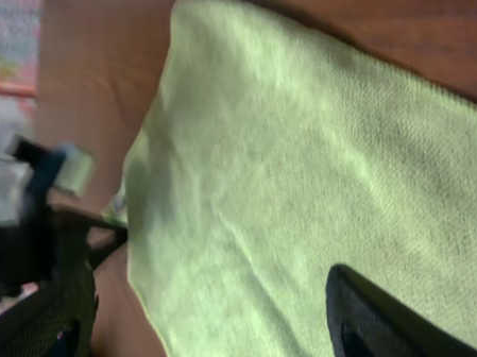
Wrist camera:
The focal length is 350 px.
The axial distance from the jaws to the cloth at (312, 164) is eleven centimetres.
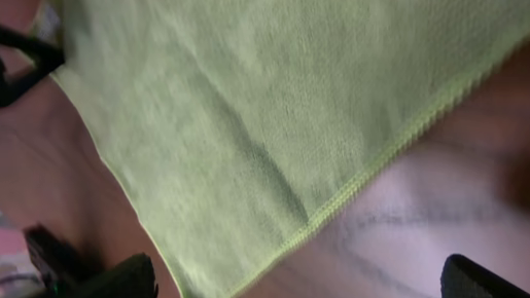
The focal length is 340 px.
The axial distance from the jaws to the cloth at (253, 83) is nine centimetres.
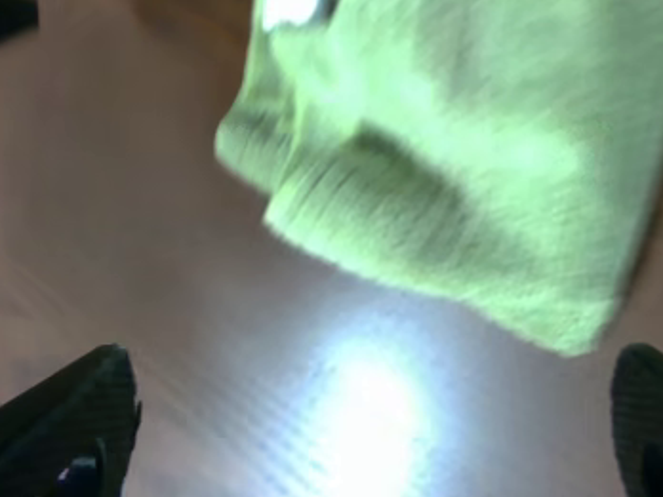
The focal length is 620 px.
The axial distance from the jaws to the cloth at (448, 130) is fourteen centimetres.
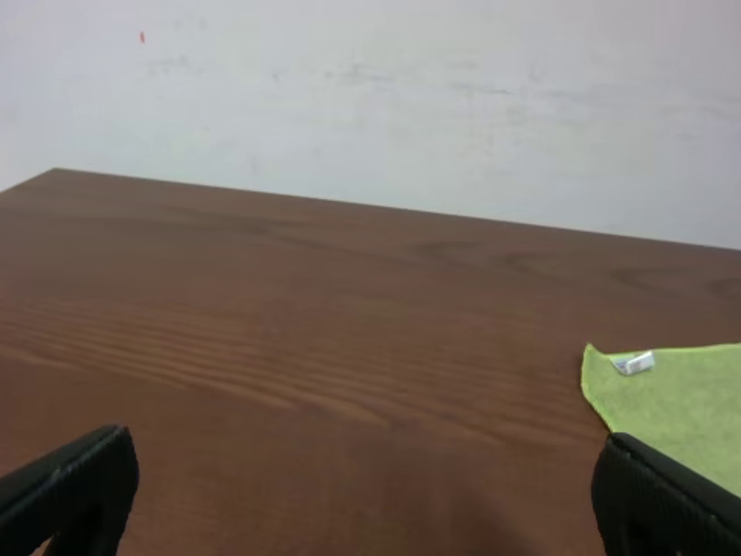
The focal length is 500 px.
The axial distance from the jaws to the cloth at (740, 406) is twenty centimetres.
